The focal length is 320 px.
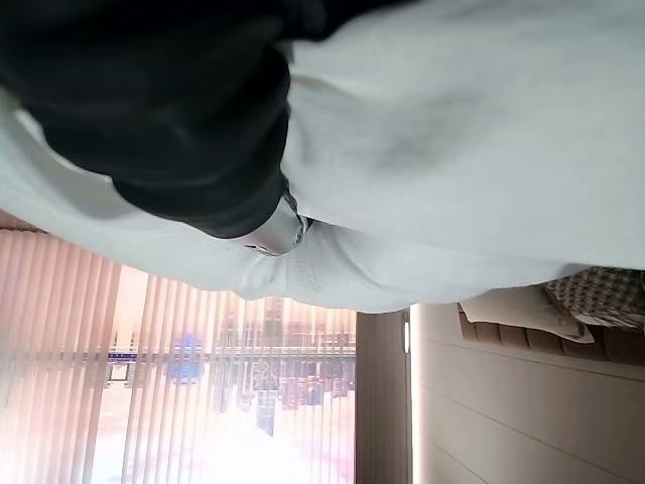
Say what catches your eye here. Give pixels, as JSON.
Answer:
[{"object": "pillow", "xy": [524, 309]}]

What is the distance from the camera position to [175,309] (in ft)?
6.059

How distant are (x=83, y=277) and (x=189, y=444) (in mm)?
1091

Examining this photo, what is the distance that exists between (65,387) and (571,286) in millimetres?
2248

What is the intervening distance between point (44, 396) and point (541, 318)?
2260 mm

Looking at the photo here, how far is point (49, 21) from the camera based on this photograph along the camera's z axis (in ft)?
0.314

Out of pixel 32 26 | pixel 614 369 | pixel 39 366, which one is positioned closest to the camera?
pixel 32 26

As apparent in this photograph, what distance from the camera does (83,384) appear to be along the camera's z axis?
1684 millimetres

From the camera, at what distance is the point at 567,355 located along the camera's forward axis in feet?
3.518

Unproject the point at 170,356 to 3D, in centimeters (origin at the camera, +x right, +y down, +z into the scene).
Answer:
(-77.1, 56.4, 181.3)

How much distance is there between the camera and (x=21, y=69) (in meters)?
0.107

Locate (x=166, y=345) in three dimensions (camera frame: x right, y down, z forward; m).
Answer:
(-0.795, 0.502, 1.814)

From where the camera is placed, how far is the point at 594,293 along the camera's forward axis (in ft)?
2.956

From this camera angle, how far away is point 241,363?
1911mm

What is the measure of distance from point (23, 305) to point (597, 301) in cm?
240.2

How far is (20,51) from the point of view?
0.102m

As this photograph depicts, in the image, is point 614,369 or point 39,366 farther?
point 39,366
